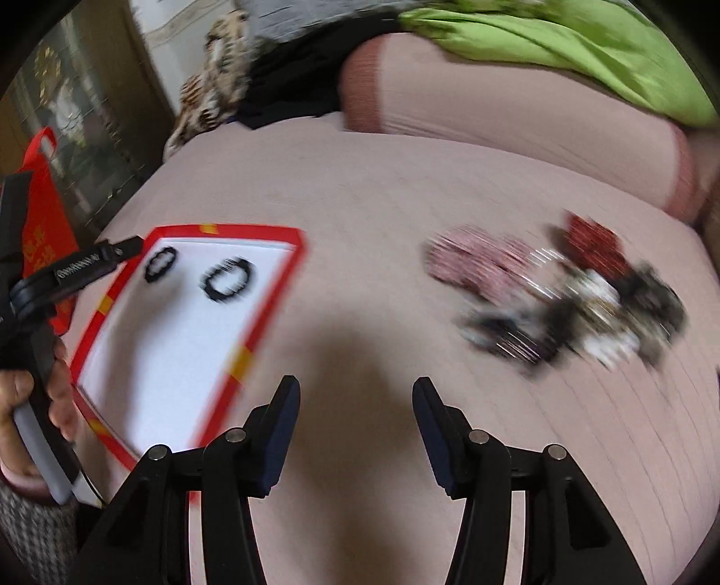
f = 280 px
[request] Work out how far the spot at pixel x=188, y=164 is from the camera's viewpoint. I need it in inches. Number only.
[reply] 19.7
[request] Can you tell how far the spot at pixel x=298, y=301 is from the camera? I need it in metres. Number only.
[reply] 0.238
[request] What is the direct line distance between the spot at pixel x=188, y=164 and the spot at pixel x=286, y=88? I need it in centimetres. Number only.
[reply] 28.7
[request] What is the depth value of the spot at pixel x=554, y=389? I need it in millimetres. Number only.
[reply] 163
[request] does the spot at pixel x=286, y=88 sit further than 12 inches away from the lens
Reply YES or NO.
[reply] YES
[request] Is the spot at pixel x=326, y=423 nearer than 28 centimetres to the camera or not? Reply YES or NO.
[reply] YES
